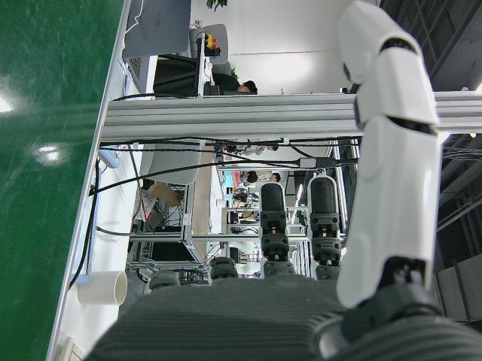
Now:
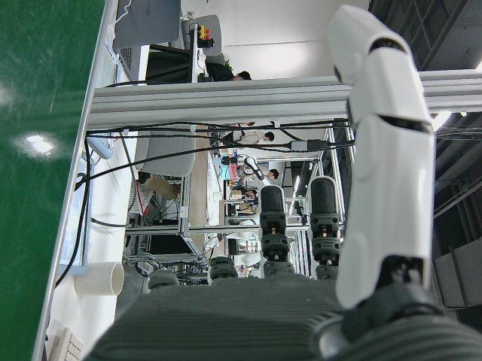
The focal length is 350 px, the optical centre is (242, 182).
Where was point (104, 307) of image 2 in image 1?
[106, 316]
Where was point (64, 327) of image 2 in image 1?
[67, 336]
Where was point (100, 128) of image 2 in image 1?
[112, 140]
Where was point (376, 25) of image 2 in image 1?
moved
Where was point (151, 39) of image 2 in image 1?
[159, 49]
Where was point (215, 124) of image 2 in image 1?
[223, 139]
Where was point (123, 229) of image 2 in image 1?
[127, 237]
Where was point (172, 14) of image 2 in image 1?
[181, 25]
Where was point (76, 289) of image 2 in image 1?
[79, 298]
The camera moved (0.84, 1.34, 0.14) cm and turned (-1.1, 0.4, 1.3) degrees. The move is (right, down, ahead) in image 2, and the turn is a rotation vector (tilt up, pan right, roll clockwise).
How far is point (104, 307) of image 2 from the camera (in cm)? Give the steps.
In image 1: (106, 316)
Lens distortion: small
Without the rotation = (106, 316) rotated by (1.1, -0.4, -1.3) degrees = (107, 312)
Parallax in y = 312 - 307 = 5 px, too small to triangulate
Estimated depth ≈ 102.3 cm
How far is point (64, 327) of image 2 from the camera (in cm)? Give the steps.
In image 1: (67, 336)
Lens distortion: small
Without the rotation = (67, 336) rotated by (1.1, -0.4, -1.3) degrees = (69, 332)
Parallax in x = 69 - 64 = 5 px, too small to triangulate
Estimated depth ≈ 79.3 cm
